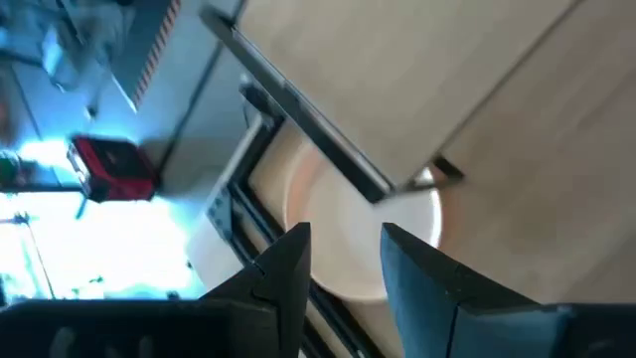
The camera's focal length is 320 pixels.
Q: What's the along-axis gap between the gripper tips and the whitish plate @ (x=359, y=229)? In centimetres, please.
A: About 22.9 centimetres along the axis.
Q: Is the whitish plate @ (x=359, y=229) right of the gripper or left of it?
A: The answer is right.
